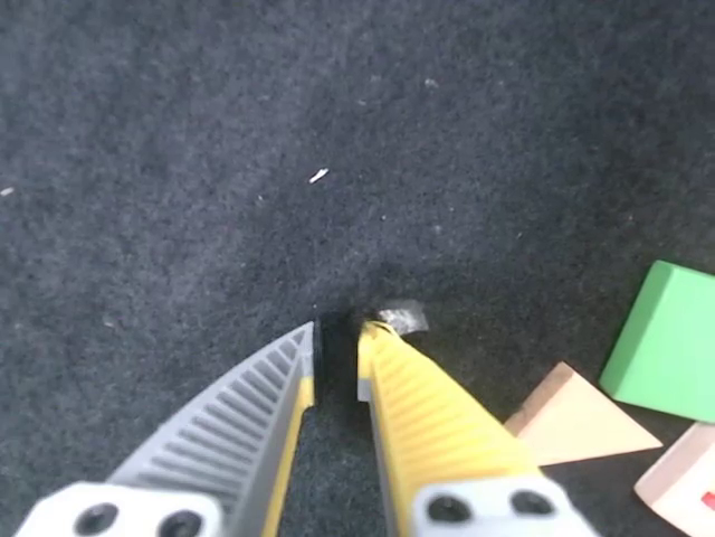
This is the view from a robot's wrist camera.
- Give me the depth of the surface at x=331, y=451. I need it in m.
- About 0.134m
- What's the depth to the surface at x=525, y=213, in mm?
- About 120mm
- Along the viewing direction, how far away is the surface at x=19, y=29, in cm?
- About 10.5cm
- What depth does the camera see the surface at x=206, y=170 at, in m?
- About 0.113m
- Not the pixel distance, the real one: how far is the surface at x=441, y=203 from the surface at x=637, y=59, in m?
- About 0.052m
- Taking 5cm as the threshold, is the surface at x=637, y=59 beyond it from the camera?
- Yes
